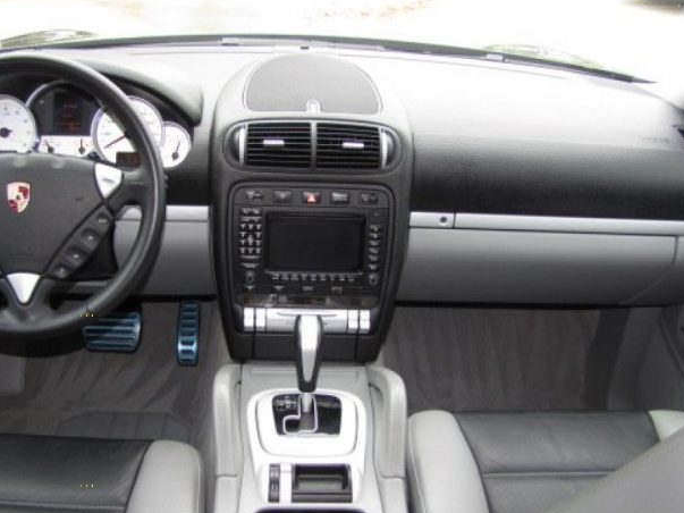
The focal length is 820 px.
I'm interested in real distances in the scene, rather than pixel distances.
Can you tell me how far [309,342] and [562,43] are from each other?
1.54 metres

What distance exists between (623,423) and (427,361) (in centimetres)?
106

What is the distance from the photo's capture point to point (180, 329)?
292 cm

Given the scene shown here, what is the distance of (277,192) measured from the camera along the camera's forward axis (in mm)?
2249

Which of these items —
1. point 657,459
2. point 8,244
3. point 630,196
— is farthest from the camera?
point 630,196

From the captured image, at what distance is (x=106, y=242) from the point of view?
2107mm

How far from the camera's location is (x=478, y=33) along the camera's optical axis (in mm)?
3055

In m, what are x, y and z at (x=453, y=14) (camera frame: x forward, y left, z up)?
(3.22, -0.43, 0.95)

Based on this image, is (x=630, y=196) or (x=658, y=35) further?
(x=658, y=35)

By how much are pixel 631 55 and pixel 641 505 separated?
2330mm

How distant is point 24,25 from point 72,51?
0.22 metres

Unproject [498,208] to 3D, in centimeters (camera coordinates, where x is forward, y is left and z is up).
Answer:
(250, -47, 15)

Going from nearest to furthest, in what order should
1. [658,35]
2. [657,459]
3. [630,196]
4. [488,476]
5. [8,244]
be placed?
[657,459] < [8,244] < [488,476] < [630,196] < [658,35]

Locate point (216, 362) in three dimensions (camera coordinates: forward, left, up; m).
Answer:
(2.86, 0.44, -0.37)

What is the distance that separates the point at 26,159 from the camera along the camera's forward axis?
174 centimetres

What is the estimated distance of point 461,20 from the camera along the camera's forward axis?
3172 millimetres

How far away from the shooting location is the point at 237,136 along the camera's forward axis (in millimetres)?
2211

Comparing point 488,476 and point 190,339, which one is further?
point 190,339

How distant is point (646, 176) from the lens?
251 cm

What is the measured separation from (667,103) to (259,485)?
181 centimetres

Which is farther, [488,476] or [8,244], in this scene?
[488,476]

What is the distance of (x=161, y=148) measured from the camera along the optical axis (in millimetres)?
2340

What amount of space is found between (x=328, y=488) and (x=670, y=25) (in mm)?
2027
